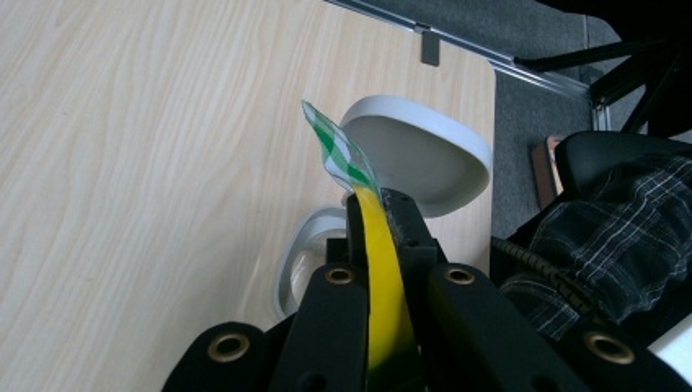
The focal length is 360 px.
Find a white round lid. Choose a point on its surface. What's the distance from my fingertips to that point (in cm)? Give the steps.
Where the fingertips would meet: at (376, 219), depth ≈ 11.4 cm
White round lid: at (428, 155), depth ≈ 17.0 cm
Forward = object depth - fingertip depth = 17.0 - 11.4 = 5.6 cm
Right of the fingertips ≈ 3.0 cm
Down from the fingertips ≈ -2.7 cm
Total distance = √(forward² + right² + down²) = √(5.6² + 3.0² + (-2.7)²) = 6.9 cm
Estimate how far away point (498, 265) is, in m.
0.345
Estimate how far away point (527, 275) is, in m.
0.268
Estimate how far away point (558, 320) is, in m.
0.228
